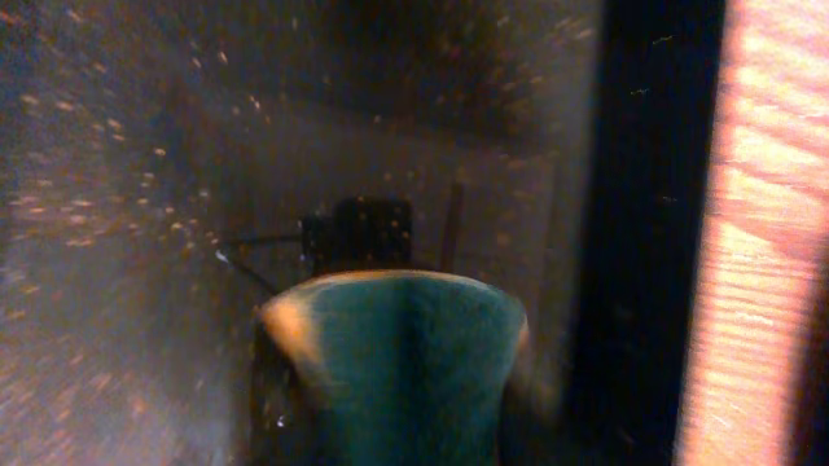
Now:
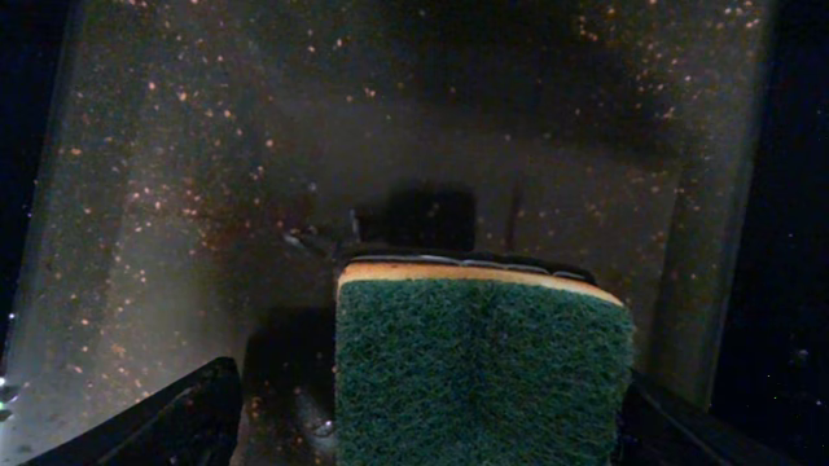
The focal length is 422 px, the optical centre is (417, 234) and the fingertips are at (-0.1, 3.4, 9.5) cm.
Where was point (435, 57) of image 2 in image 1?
[349, 60]
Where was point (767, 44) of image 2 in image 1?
[595, 54]
